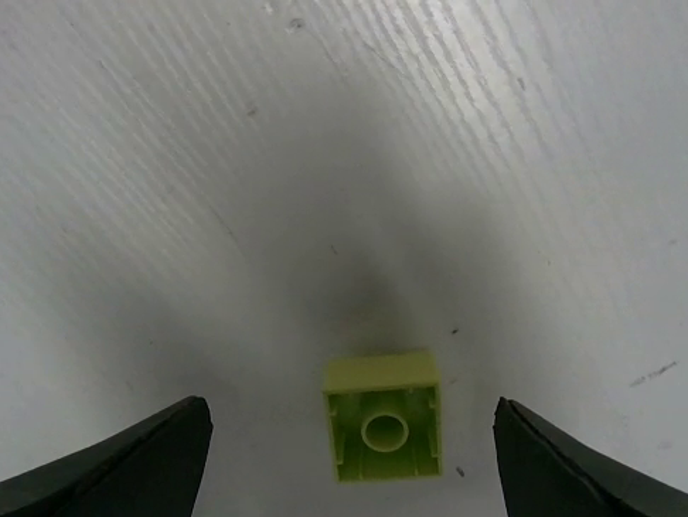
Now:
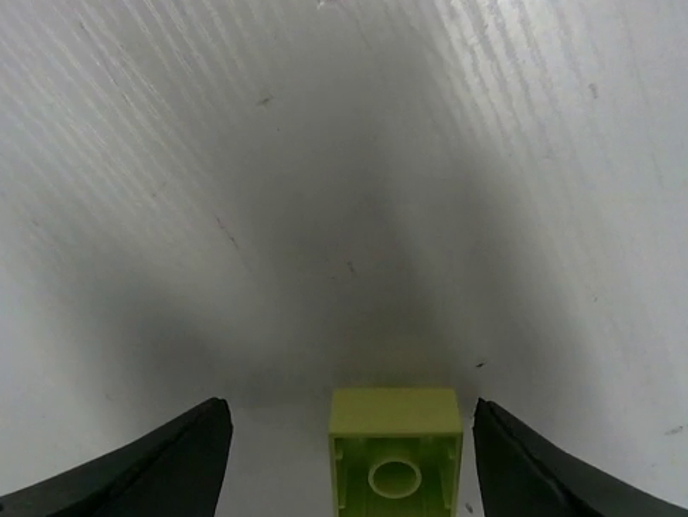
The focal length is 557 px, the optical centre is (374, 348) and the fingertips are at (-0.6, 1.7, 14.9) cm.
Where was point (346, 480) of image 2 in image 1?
[342, 437]
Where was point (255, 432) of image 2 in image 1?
[257, 409]
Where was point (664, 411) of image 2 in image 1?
[626, 364]
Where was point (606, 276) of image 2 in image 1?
[556, 243]
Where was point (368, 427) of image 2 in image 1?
[358, 383]
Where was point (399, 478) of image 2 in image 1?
[389, 431]
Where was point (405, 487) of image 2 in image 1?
[395, 440]
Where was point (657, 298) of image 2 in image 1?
[605, 259]
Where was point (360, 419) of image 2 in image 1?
[351, 376]
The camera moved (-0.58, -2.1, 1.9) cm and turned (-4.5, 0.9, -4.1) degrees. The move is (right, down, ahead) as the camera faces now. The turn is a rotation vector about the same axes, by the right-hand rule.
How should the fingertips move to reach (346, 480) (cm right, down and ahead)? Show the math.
Match in image 1: (342, 437)
Lens distortion: small
Corrected for the turn = (342, 437) rotated by (4.5, -0.9, 4.1) degrees = (329, 390)
Shift in y = 390 - 480 = -90 px
Pixels from centre = 390 - 348 = 42 px
Depth = (focal length * move down - pixels from centre * move ahead) / shift = (557 * (-2.1) - 42 * 1.9) / (-90) = (-1169.7 - 79.8) / (-90) = -1249.5 / (-90) = 13.9 cm
Right of the camera = (x - centre x) * depth / focal length = (346 - 374) * 13.9 / 557 = -0.7 cm
Down from the camera = (y - centre y) * depth / focal length = (480 - 348) * 13.9 / 557 = 3.3 cm
From the fingertips = (right, down, depth) - fingertips = (-0.7, 3.3, 13.9) - (-0.6, 1.7, 14.9) = (-0.1, 1.6, -1.0) cm
Would closing now pinch that exact spot? yes
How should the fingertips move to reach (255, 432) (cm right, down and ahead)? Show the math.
Match in image 1: (257, 409)
Lens distortion: small
Corrected for the turn = (257, 409) rotated by (4.5, -0.9, 4.1) degrees = (246, 356)
Shift in y = 356 - 432 = -76 px
Pixels from centre = 356 - 348 = 8 px
Depth = (focal length * move down - pixels from centre * move ahead) / shift = (557 * (-2.1) - 8 * 1.9) / (-76) = (-1169.7 - 15.2) / (-76) = -1184.9 / (-76) = 15.6 cm
Right of the camera = (x - centre x) * depth / focal length = (255 - 374) * 15.6 / 557 = -3.3 cm
Down from the camera = (y - centre y) * depth / focal length = (432 - 348) * 15.6 / 557 = 2.4 cm
From the fingertips = (right, down, depth) - fingertips = (-3.3, 2.4, 15.6) - (-0.6, 1.7, 14.9) = (-2.7, 0.7, 0.7) cm
Would closing now pinch that exact spot? maybe
